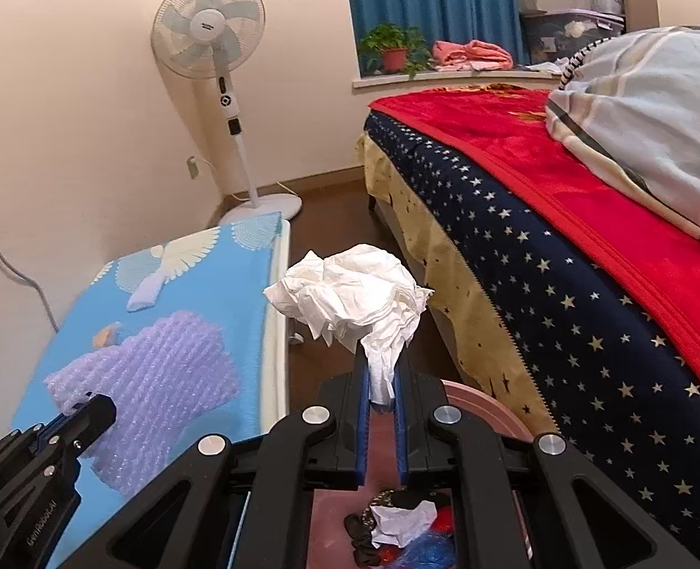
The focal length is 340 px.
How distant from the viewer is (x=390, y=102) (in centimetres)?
88.4

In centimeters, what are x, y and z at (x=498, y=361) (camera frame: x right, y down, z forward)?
(16.2, 8.7, 34.2)

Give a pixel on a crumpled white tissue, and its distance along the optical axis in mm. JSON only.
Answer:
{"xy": [351, 297], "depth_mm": 135}

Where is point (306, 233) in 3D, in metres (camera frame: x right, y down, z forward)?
(-0.176, -0.202, 1.325)

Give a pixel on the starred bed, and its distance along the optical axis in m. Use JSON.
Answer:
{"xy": [571, 291], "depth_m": 0.207}

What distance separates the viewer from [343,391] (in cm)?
9.2

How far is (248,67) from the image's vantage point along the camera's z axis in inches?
48.93

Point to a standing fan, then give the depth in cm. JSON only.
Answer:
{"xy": [210, 33], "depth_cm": 87.4}

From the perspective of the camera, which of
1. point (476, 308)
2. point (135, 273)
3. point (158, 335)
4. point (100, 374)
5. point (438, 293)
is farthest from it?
point (135, 273)

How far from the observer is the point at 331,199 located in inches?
60.73

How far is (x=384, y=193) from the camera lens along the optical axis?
84.3 centimetres

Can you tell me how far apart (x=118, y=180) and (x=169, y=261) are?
394 mm

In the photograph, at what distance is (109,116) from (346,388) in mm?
995

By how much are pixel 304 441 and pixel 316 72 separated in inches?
62.86

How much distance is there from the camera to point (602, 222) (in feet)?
0.717

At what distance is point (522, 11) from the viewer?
152.3cm

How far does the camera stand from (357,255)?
15.3 cm

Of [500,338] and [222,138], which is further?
[222,138]

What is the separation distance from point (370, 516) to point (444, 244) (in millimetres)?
394

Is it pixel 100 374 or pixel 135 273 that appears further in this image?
pixel 135 273
